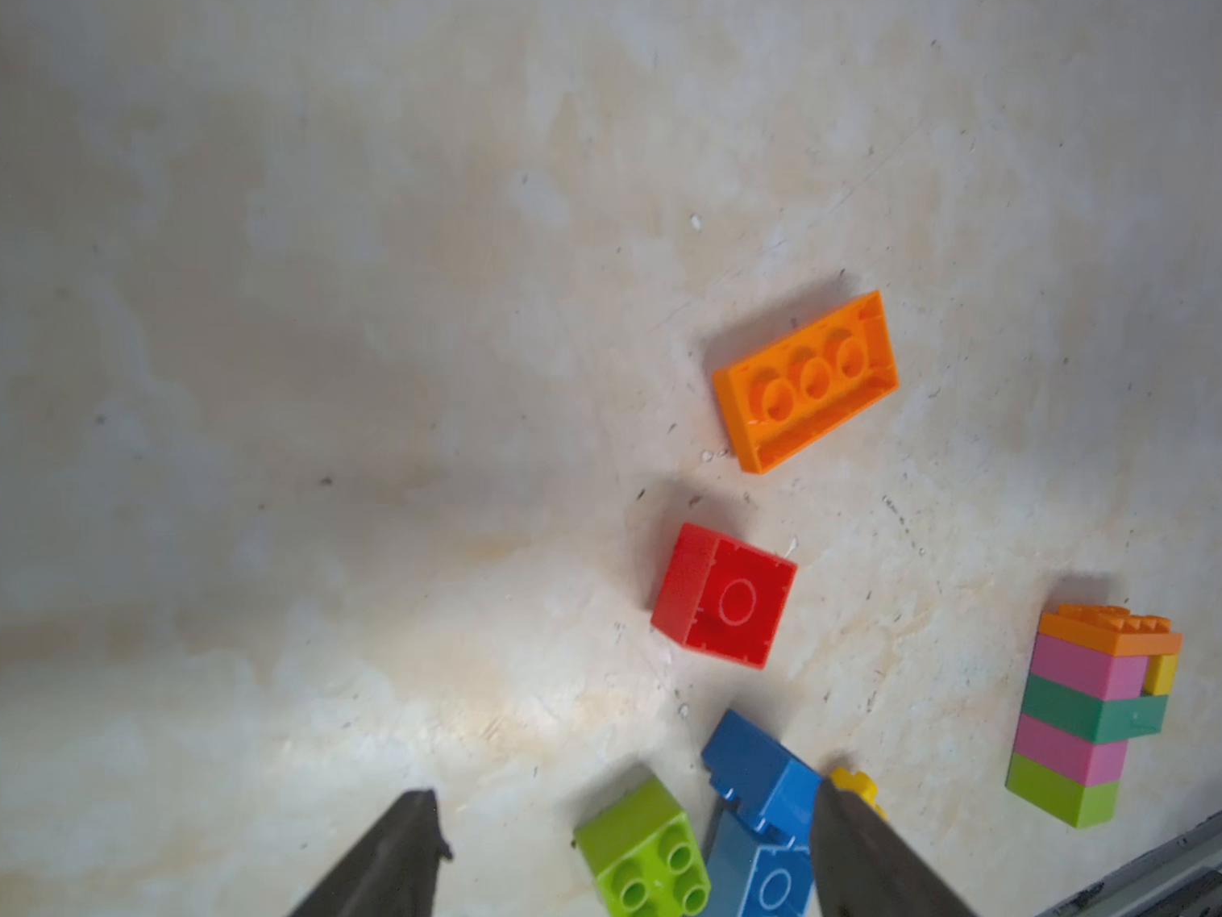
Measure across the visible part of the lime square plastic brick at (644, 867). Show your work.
Real size ≈ 3.1 cm
Edges: (598, 889), (698, 843)
Apparent size = sqrt((698 - 598)^2 + (889 - 843)^2) = 110 px
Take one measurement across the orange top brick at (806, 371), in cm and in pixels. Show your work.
Real size ≈ 3.1 cm
Edges: (788, 336), (835, 427)
Apparent size = sqrt((835 - 788)^2 + (427 - 336)^2) = 102 px
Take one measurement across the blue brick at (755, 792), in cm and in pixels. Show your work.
Real size ≈ 2.4 cm
Edges: (738, 815), (787, 750)
Apparent size = sqrt((787 - 738)^2 + (815 - 750)^2) = 81 px
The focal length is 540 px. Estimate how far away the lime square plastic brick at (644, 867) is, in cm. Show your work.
Distance from the camera = focal length * real size / apparent size = 540 * 3.1 / 110 = 15.2 cm
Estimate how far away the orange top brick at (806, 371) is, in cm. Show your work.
Distance from the camera = focal length * real size / apparent size = 540 * 3.1 / 102 = 16.4 cm
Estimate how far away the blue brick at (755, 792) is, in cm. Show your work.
Distance from the camera = focal length * real size / apparent size = 540 * 2.4 / 81 = 16.0 cm
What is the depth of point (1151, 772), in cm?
34.0
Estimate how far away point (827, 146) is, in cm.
17.2
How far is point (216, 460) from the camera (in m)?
0.117
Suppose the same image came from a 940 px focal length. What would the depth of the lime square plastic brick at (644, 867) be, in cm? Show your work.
Distance from the camera = focal length * real size / apparent size = 940 * 3.1 / 110 = 26.5 cm
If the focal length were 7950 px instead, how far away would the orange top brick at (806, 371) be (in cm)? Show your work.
Distance from the camera = focal length * real size / apparent size = 7950 * 3.1 / 102 = 241.6 cm
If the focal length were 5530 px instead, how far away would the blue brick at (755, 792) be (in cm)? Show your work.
Distance from the camera = focal length * real size / apparent size = 5530 * 2.4 / 81 = 163.9 cm
